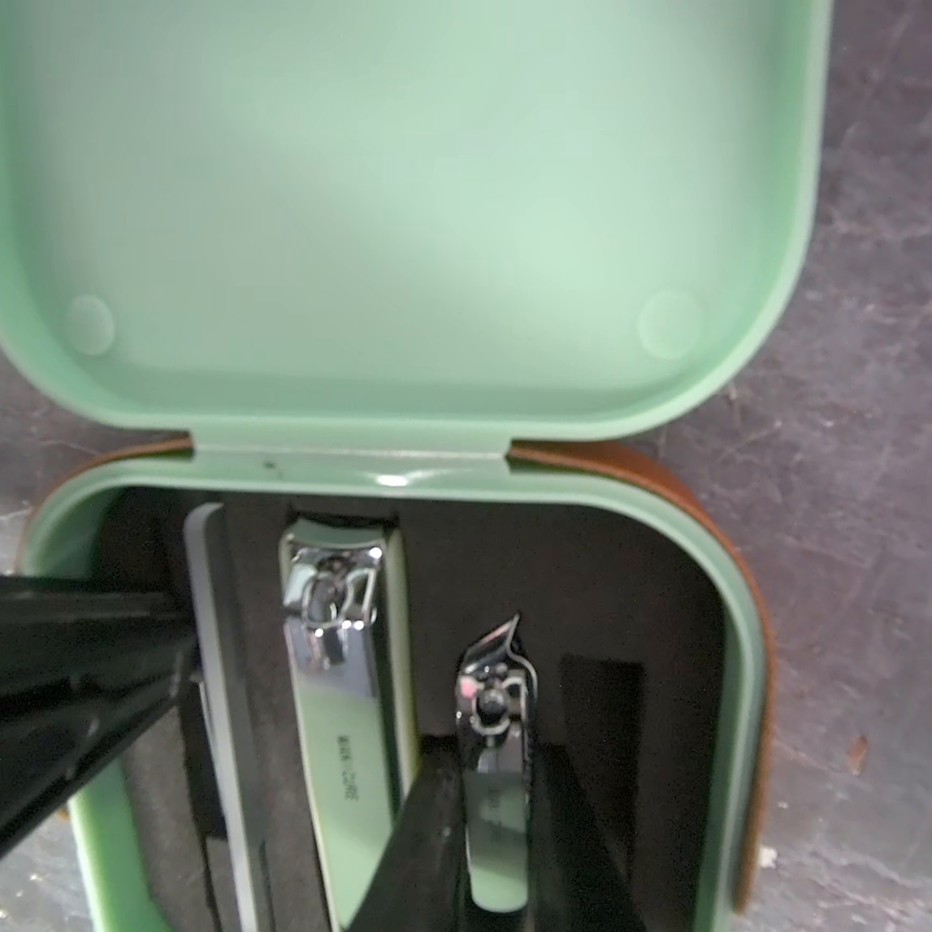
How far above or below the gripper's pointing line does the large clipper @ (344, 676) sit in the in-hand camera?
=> Jog 22 mm up.
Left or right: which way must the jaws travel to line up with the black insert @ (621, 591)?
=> It's right for the black insert @ (621, 591).
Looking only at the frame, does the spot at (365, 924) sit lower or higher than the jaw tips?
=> The spot at (365, 924) is lower in the frame.
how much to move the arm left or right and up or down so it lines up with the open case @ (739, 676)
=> Slide 34 mm to the right and 28 mm up.
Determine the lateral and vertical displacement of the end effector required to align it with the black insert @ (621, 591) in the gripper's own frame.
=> The sideways and vertical offset from the gripper's axis to the black insert @ (621, 591) is 18 mm to the right and 34 mm up.
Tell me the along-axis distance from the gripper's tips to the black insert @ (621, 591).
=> It's 7 mm.
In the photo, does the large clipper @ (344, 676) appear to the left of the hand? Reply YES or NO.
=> YES.
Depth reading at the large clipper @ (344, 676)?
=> Its depth is about 87 mm.
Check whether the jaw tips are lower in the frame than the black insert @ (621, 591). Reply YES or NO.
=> YES.
